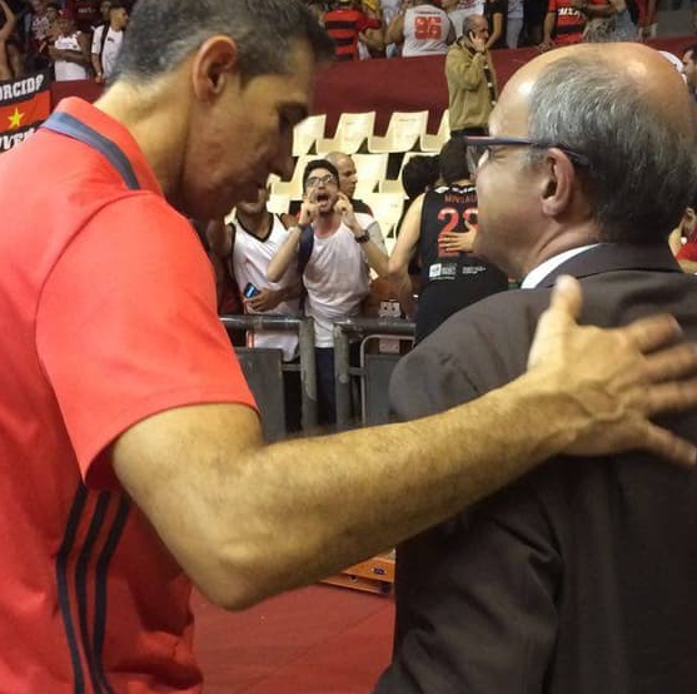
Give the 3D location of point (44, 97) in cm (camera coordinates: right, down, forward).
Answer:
(-315, -259, 1127)

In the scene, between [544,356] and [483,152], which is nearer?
[544,356]

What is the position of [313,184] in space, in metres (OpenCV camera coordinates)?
(-0.17, -0.78, 5.20)

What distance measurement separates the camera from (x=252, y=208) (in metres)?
5.51

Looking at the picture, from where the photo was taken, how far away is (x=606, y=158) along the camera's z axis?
3.72ft

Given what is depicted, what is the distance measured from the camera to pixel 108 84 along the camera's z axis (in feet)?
4.44

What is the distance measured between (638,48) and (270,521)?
25.8 inches

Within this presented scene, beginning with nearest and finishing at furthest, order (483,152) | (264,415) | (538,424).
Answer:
(538,424), (483,152), (264,415)

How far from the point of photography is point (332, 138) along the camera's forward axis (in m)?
10.4

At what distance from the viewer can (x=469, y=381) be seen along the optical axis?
1.08 m

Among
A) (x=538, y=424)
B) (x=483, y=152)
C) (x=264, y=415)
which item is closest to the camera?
(x=538, y=424)

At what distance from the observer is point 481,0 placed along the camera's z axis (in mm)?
10830

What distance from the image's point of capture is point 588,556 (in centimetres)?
107

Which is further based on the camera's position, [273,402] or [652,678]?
[273,402]

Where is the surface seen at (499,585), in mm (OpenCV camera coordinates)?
(147, 230, 1038)

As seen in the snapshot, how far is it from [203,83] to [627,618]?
0.76 metres

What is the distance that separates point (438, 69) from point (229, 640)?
684 cm

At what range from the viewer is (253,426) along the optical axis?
3.28 ft

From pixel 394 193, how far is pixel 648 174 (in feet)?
26.5

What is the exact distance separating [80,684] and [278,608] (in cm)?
337

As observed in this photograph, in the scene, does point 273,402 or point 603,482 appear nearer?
point 603,482

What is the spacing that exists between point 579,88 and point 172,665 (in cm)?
81

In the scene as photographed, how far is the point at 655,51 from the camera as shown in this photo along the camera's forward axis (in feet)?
3.94
